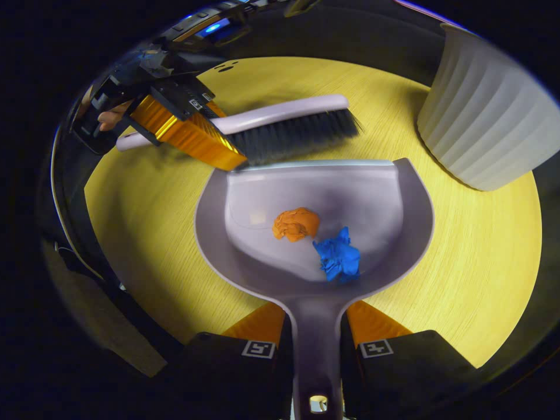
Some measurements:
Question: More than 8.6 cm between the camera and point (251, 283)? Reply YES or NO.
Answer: YES

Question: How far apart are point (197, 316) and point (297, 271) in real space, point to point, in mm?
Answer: roughly 144 mm

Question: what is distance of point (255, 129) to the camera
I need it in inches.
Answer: roughly 6.6 in

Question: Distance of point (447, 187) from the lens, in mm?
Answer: roughly 164 mm

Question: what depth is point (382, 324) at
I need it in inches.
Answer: roughly 3.0 in

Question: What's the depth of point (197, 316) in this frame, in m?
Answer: roughly 0.174 m

